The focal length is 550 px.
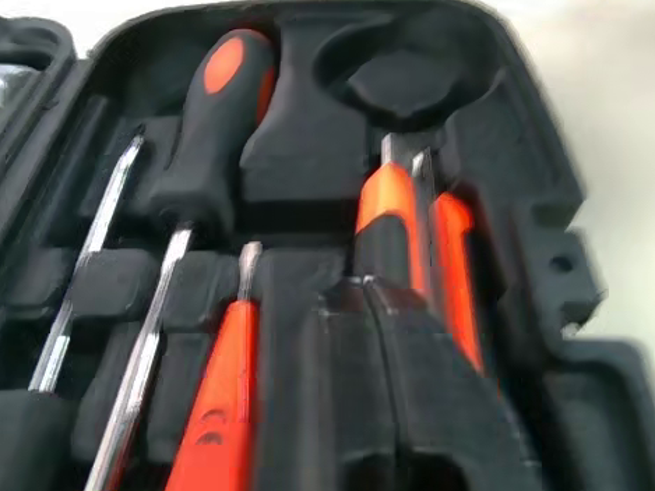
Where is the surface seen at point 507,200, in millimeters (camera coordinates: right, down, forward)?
(42, -10, 130)

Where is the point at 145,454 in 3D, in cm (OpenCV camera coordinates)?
(-3.5, 4.0, 10.4)

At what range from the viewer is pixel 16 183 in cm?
14.1

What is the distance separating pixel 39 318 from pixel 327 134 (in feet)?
0.282

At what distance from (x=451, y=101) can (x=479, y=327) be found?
8.1 cm

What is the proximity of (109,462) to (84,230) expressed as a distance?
0.070 metres

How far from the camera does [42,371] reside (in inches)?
4.51

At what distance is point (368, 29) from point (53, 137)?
0.105m

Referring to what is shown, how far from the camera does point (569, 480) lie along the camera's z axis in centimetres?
9.1

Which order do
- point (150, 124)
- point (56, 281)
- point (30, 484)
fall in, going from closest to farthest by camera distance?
1. point (30, 484)
2. point (56, 281)
3. point (150, 124)

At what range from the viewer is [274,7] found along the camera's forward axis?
0.190 metres

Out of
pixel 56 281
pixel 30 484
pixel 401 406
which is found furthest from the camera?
pixel 56 281

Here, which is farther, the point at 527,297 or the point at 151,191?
the point at 151,191

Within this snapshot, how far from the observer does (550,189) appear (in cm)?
12.9

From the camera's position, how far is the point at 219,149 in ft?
0.494

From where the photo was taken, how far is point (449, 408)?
0.062 meters

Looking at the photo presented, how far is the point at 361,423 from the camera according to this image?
0.060 m

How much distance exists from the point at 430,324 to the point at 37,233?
0.104 metres

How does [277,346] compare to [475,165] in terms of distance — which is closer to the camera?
[277,346]

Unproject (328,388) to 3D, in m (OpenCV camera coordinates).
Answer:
(0.000, 0.017, 0.064)

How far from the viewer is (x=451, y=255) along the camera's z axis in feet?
0.396

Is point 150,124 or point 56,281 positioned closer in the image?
point 56,281
